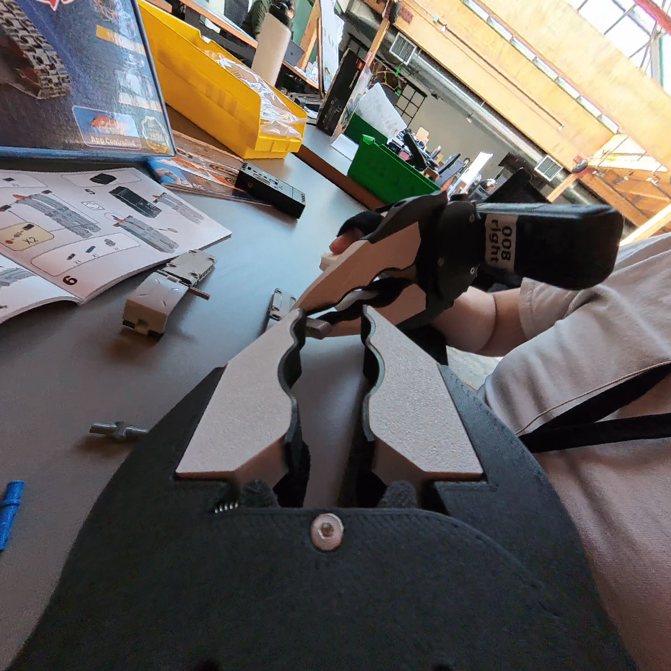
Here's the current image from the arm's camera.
Q: distance from camera to point x=253, y=31?
A: About 340.8 centimetres
Q: Check which of point x=647, y=63 and point x=59, y=281 is farther from the camera.
A: Point x=647, y=63
Q: What's the spatial distance between point x=388, y=610 and point x=44, y=295?
A: About 21.6 centimetres
